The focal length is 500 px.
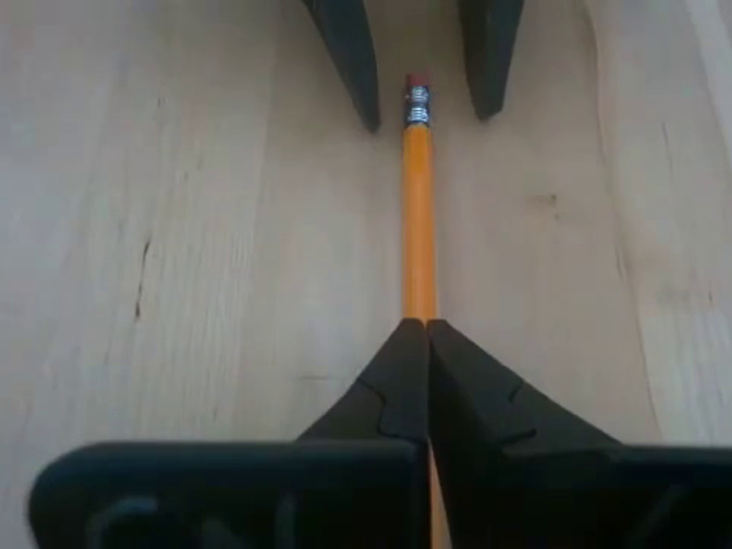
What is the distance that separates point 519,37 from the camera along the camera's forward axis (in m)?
0.115

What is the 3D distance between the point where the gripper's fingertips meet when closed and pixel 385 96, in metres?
0.059

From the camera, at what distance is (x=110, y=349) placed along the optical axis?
0.323 feet

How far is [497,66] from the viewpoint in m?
0.103

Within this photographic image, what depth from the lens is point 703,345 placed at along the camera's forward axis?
0.309 ft

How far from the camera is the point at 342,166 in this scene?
4.25 inches

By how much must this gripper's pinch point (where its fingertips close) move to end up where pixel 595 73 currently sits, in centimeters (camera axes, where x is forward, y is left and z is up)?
(0.0, -3.9, 6.3)

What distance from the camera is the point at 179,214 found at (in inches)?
4.24

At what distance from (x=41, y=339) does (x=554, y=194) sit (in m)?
0.107

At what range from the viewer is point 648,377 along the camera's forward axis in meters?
0.093

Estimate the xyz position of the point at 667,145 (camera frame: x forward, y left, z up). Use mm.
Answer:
(108, -66, 28)

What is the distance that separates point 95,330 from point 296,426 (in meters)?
0.045

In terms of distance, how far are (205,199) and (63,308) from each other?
0.118 ft

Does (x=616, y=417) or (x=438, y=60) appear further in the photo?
(x=438, y=60)

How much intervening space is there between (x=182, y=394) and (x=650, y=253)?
97mm

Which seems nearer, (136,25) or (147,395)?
(147,395)

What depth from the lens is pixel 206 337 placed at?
3.87 inches

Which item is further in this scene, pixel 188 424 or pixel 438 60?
pixel 438 60

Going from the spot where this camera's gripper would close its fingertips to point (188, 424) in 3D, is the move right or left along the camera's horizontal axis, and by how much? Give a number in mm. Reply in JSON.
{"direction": "left", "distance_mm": 46}

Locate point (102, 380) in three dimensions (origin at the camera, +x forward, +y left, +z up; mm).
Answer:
(97, 51, -20)

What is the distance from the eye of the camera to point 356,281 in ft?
0.331

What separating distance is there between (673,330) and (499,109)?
5.7 centimetres

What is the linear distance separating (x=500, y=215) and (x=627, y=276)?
1.11 inches

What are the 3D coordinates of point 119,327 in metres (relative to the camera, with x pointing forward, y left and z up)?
(0.100, 0.049, -0.010)
